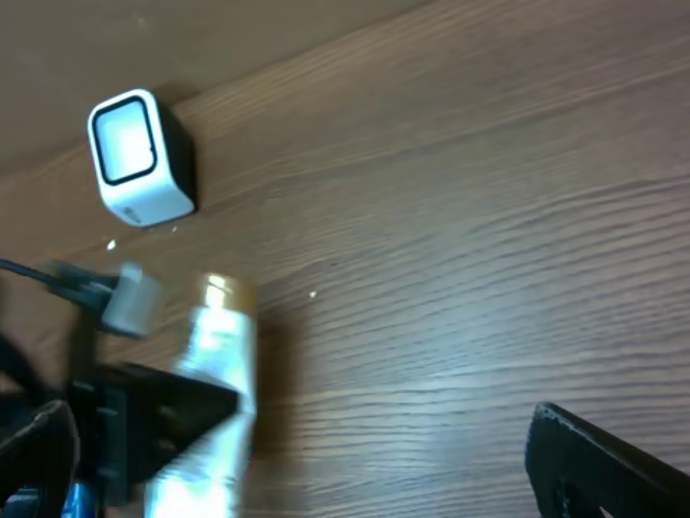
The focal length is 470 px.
Operator: Compute the x-y correction (tool frame, no approach) needed to point the gripper at the white tube.
[A] 8.2 cm left, 24.5 cm up
[B] 8.2 cm right, 24.5 cm up
[C] 8.2 cm right, 24.5 cm down
[D] 8.2 cm left, 24.5 cm down
Robot: [D] 8.2 cm left, 24.5 cm down
Operator: Along the approach direction, how far is the white tube past the fingertips?
[A] 32.9 cm
[B] 105.9 cm
[C] 59.0 cm
[D] 18.3 cm
Robot: [D] 18.3 cm
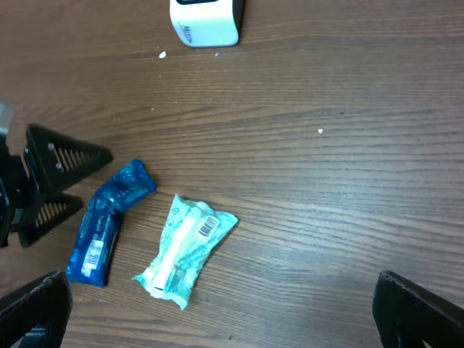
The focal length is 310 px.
Operator: Compute the x-y correction (tool frame, no approach) needed to point the gripper at the white barcode scanner.
[A] 2.0 cm left, 8.3 cm up
[B] 2.0 cm left, 8.3 cm down
Robot: [A] 2.0 cm left, 8.3 cm up
Operator: Along the approach direction, how far is the teal packet @ [198, 226] past the fingertips?
[A] 23.3 cm
[B] 16.3 cm
Robot: [A] 23.3 cm
